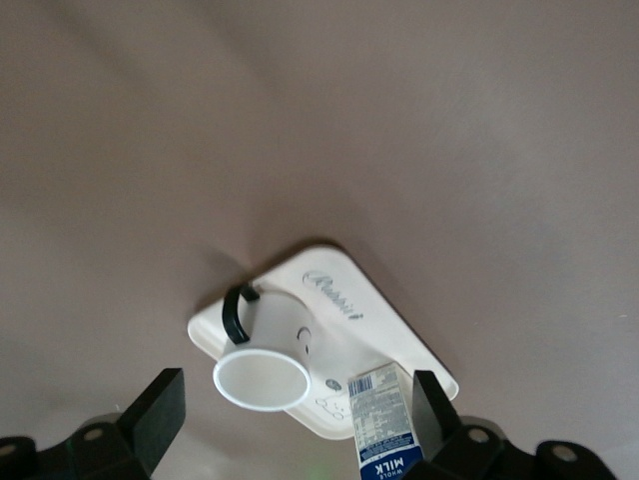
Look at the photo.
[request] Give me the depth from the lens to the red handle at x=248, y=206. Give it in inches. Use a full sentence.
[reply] I don't see a red handle.
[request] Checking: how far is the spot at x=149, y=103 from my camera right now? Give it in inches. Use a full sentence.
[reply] The camera sees the spot at x=149, y=103 at a depth of 12.3 inches.
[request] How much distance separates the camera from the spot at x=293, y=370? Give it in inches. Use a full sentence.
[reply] The distance between the lens and the spot at x=293, y=370 is 15.6 inches.
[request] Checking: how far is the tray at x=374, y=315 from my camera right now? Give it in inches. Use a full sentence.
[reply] In camera coordinates, the tray at x=374, y=315 has a depth of 17.2 inches.
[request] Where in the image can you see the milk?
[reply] x=384, y=425
